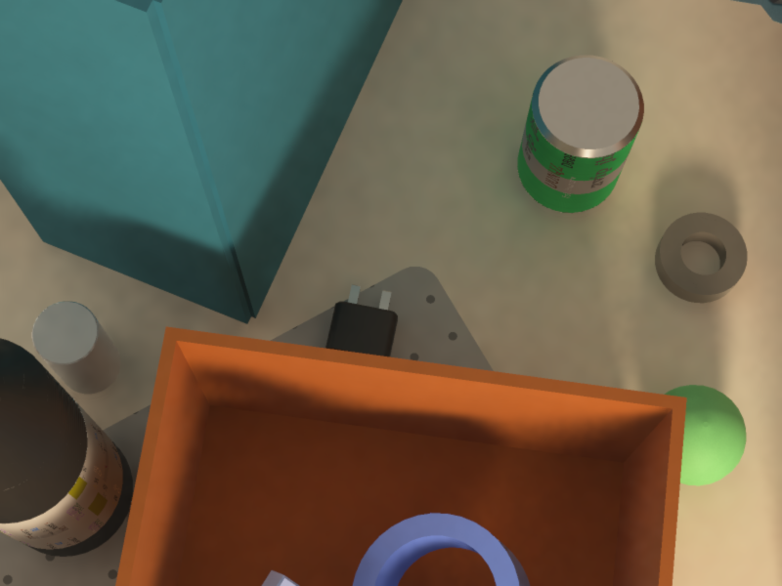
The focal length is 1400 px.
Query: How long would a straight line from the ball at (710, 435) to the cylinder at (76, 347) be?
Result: roughly 40.9 cm
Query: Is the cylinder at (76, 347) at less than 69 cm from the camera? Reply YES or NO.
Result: NO
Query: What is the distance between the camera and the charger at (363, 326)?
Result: roughly 96.0 cm
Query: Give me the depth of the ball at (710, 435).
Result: roughly 89.6 cm
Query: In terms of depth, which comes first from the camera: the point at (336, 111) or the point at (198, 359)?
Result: the point at (198, 359)
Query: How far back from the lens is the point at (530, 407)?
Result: roughly 83.9 cm
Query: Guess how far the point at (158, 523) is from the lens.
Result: roughly 82.6 cm
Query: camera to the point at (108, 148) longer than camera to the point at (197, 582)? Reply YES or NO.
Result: NO
